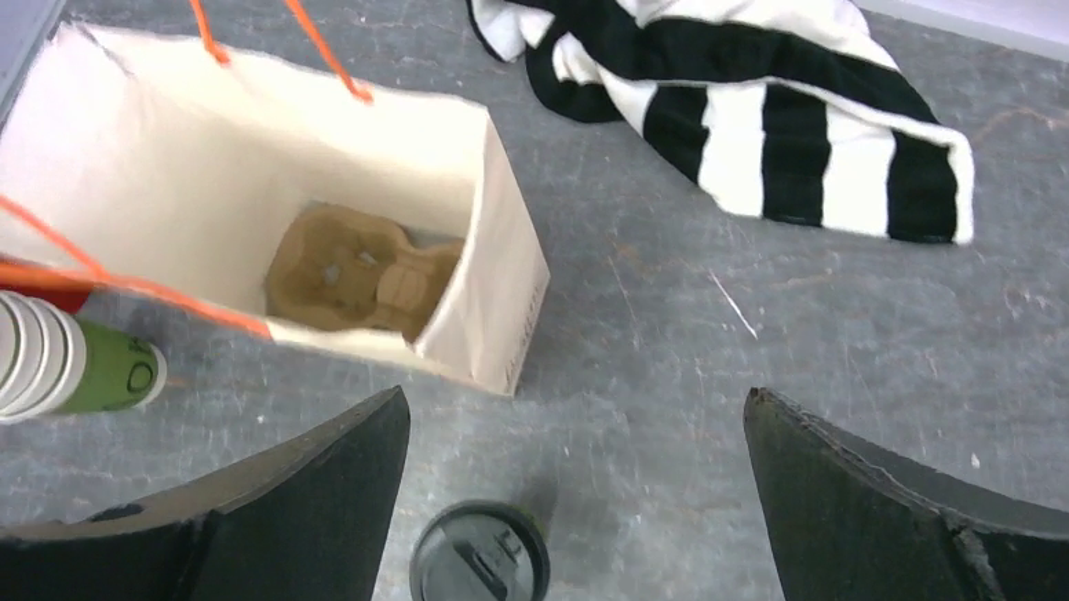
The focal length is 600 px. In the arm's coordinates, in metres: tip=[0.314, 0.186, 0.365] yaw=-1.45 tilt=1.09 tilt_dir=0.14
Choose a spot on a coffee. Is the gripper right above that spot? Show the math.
Coffee: pixel (478, 571)
Where the gripper would land: (600, 437)
Gap right in the image ~ -0.075 m
Gap up in the image ~ -0.086 m
Image right, in the arm's axes = (cos(yaw), sin(yaw)) = (cos(-1.45), sin(-1.45)) = (0.121, -0.993)
Image up, in the arm's axes = (-sin(yaw), cos(yaw)) = (0.993, 0.121)
Move = gap right * image right + gap up * image up = -0.075 * (0.121, -0.993) + (-0.086) * (0.993, 0.121) = (-0.094, 0.064) m
Goal = tip + move = (0.314, 0.186) + (-0.094, 0.064) = (0.220, 0.250) m
Distance to move = sqrt((-0.094)**2 + 0.064**2) = 0.114 m
Lined up (within 0.02 m)? 0.114 >= 0.02, so no
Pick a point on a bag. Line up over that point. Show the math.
Bag: pixel (276, 207)
Where the gripper would land: (600, 437)
Gap right in the image ~ -0.243 m
Gap up in the image ~ 0.171 m
Image right, in the arm's axes = (cos(yaw), sin(yaw)) = (cos(-1.45), sin(-1.45)) = (0.121, -0.993)
Image up, in the arm's axes = (-sin(yaw), cos(yaw)) = (0.993, 0.121)
Move = gap right * image right + gap up * image up = -0.243 * (0.121, -0.993) + 0.171 * (0.993, 0.121) = (0.140, 0.262) m
Goal = tip + move = (0.314, 0.186) + (0.140, 0.262) = (0.454, 0.448) m
Distance to move = sqrt(0.140**2 + 0.262**2) = 0.297 m
Already lined up (within 0.02 m)? 0.297 >= 0.02, so no
